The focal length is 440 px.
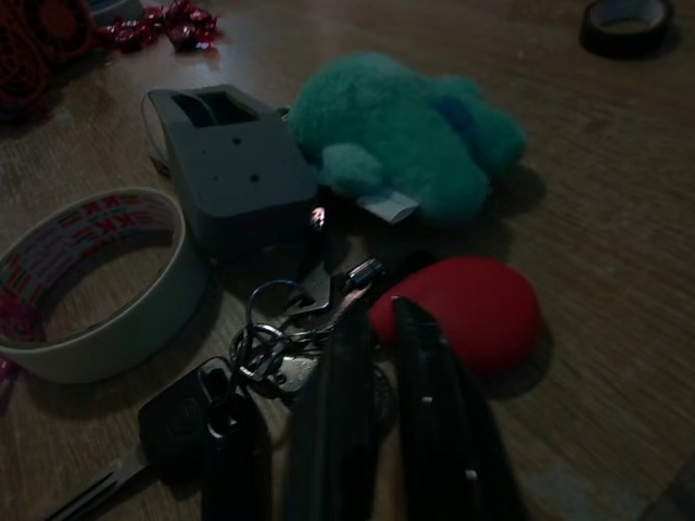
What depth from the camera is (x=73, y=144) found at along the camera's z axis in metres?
0.281

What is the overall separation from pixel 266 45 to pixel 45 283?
0.240m

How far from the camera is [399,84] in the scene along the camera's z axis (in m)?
0.166

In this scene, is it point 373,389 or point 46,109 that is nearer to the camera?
point 373,389

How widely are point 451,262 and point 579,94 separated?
0.139 m

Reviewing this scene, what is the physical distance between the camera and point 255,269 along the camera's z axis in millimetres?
181

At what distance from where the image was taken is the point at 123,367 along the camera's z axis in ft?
0.512

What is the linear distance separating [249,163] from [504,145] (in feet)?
0.325

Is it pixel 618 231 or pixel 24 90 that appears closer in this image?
pixel 618 231

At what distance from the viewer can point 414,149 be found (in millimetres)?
156

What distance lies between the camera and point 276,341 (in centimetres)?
15.2

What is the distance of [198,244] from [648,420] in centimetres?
15.9

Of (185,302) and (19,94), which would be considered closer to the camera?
(185,302)

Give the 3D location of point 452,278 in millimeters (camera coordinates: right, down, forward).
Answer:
(33, 4, 137)

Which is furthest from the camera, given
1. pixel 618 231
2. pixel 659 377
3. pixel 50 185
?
pixel 50 185

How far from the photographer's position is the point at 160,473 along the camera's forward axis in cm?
12.8

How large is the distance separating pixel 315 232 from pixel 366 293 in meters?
0.045

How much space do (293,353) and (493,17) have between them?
0.271m

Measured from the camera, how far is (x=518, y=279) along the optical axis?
135 millimetres

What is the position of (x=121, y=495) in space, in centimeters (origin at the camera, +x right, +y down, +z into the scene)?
(-6.9, 7.0, 13.0)

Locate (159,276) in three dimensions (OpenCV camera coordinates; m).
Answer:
(-0.067, 0.004, 0.153)

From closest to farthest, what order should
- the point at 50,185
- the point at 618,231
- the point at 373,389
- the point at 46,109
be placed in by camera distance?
the point at 373,389, the point at 618,231, the point at 50,185, the point at 46,109

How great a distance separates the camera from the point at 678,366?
124 mm
